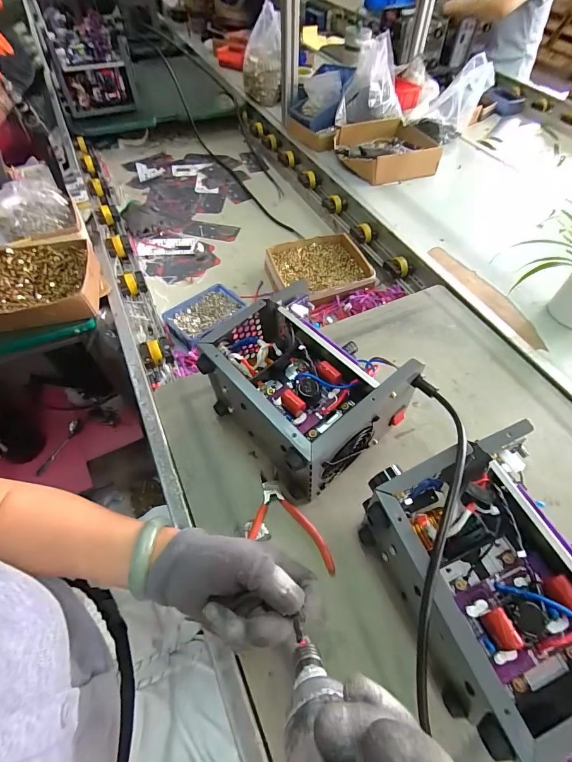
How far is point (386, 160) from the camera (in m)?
0.98
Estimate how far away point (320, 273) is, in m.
0.80
